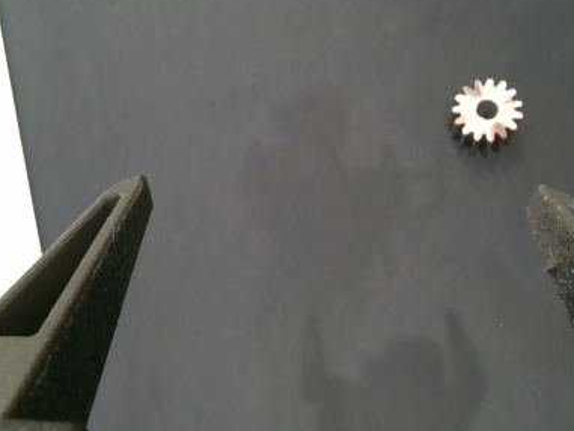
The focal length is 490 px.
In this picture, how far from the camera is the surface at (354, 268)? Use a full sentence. The distance from the camera to the surface at (354, 268) is 38.8 cm.
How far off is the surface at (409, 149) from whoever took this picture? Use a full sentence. The camera sees the surface at (409, 149) at a depth of 39.7 cm.
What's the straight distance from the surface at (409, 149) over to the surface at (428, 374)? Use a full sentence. The vector from the surface at (409, 149) to the surface at (428, 374) has a length of 17.6 cm.
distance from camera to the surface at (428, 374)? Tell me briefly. The depth at the surface at (428, 374) is 36.1 cm.
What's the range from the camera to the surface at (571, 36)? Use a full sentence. Along the camera's viewing axis, the surface at (571, 36) is 38.8 cm out.
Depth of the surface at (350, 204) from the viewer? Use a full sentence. Measured from the camera, the surface at (350, 204) is 39.9 cm away.
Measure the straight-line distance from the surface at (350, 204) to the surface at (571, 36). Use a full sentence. Between the surface at (350, 204) and the surface at (571, 36), the distance is 22.6 cm.
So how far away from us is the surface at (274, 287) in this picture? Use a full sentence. The surface at (274, 287) has a depth from the camera of 39.8 cm.
